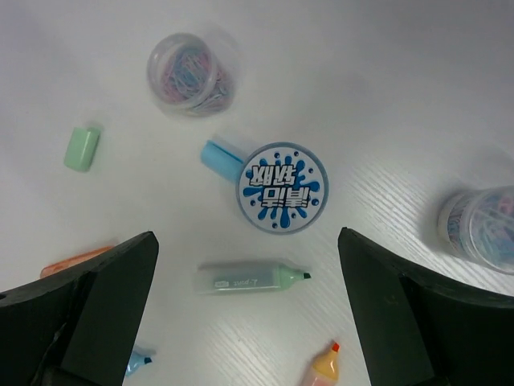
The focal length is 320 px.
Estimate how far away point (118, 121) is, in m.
0.31
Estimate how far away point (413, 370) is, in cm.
8.0
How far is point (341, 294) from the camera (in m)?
0.27
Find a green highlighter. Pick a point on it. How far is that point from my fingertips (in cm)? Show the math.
Where the fingertips would meet: at (247, 236), depth ≈ 14.9 cm
Green highlighter: at (83, 144), depth ≈ 30.9 cm
Ahead = object depth − fingertip depth = 30.9 − 14.9 = 16.0 cm
Right of the fingertips ≈ -16.7 cm
Down from the fingertips ≈ -6.9 cm
Distance = √(ahead² + right² + down²) = √(16.0² + (-16.7)² + (-6.9)²) = 24.1 cm
